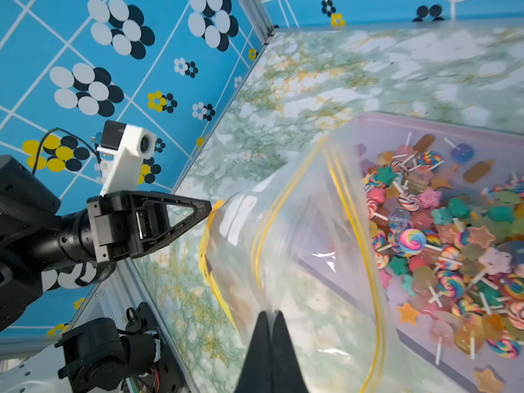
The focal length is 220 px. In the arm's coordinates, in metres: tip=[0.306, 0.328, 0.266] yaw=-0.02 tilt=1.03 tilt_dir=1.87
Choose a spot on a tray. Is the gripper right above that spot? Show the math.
Tray: pixel (520, 375)
Spot straight below the gripper: (353, 325)
Gap right in the picture ≈ 0.144 m
Gap up in the picture ≈ -0.039 m
Picture right, in the arm's axes = (cos(yaw), sin(yaw)) = (cos(-0.02), sin(-0.02)) = (1.000, -0.020)
Picture up, in the arm's axes = (-sin(yaw), cos(yaw)) = (0.020, 1.000)
Move = gap right * picture right + gap up * picture up = 0.144 * (1.000, -0.020) + (-0.039) * (0.020, 1.000) = (0.143, -0.042) m
Target = tip + move = (0.306, 0.328) + (0.143, -0.042) = (0.449, 0.286) m
Distance to move = sqrt(0.143^2 + (-0.042)^2) = 0.149 m
Lined up (within 0.02 m)? 0.149 >= 0.02, so no
